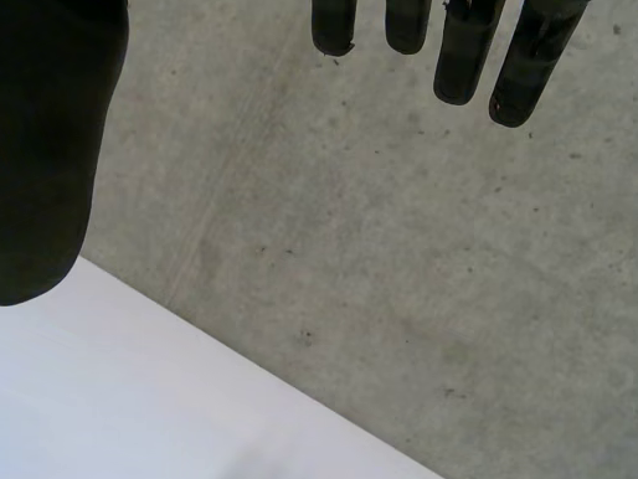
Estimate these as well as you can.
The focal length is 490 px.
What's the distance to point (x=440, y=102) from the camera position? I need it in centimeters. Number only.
62.0
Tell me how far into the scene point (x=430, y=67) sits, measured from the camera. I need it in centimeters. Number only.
61.8
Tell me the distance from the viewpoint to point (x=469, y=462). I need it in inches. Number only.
25.9
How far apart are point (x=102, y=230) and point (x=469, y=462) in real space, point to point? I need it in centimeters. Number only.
62.4
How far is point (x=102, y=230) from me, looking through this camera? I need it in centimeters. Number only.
74.8
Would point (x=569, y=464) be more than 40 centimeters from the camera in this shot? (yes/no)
Yes
